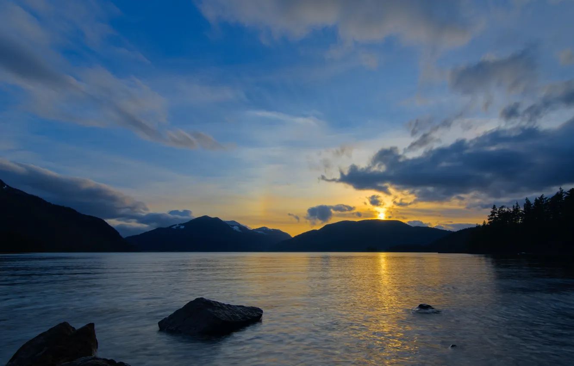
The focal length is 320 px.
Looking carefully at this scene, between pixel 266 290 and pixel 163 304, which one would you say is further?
pixel 266 290

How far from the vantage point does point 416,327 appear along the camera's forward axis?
24.2m

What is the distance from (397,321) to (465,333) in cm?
518

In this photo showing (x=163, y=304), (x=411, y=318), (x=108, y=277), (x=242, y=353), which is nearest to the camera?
(x=242, y=353)

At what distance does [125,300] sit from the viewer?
3778 centimetres

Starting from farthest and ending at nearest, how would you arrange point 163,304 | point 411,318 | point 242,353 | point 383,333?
point 163,304, point 411,318, point 383,333, point 242,353

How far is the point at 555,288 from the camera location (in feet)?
144

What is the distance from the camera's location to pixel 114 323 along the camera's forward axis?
26734 millimetres

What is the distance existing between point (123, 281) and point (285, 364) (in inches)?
2061

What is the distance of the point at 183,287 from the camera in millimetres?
50938

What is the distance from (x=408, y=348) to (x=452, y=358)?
2.51m

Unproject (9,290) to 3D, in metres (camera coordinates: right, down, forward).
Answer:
(-39.64, 15.37, 46.34)

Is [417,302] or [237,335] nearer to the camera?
[237,335]

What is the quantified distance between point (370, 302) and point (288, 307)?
974 cm

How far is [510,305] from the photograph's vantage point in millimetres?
32906

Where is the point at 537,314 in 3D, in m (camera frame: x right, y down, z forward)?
(22.17, 11.61, 28.69)

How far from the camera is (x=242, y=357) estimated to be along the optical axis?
1827cm

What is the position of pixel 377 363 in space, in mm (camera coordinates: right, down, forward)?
(4699, 9387, 16875)

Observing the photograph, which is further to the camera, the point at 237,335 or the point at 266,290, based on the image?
the point at 266,290

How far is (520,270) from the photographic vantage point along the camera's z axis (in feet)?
240

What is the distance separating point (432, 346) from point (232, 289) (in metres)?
34.6

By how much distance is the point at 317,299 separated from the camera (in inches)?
1499

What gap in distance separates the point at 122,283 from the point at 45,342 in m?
44.4
